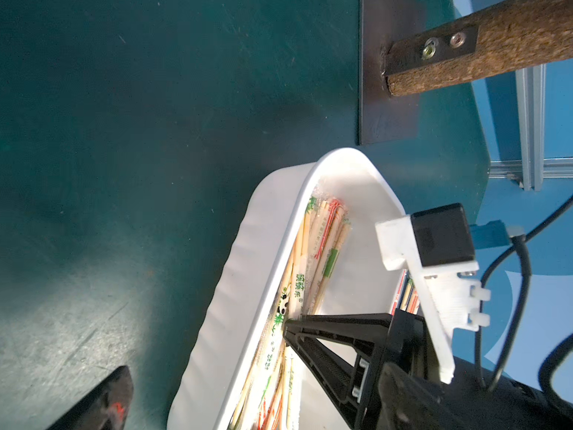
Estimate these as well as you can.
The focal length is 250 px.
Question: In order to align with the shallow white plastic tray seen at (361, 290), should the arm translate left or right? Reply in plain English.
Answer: Measured against the claw, the shallow white plastic tray seen at (361, 290) lies right.

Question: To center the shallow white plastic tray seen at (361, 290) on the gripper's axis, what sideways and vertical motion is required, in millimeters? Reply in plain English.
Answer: Aligning the claw with the shallow white plastic tray seen at (361, 290) in the end effector's frame takes 99 millimeters to the right and 76 millimeters down.

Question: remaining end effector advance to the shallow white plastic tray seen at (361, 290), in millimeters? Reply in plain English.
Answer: Measured along the approach axis, the fingertips are short of the shallow white plastic tray seen at (361, 290) by 120 millimeters.

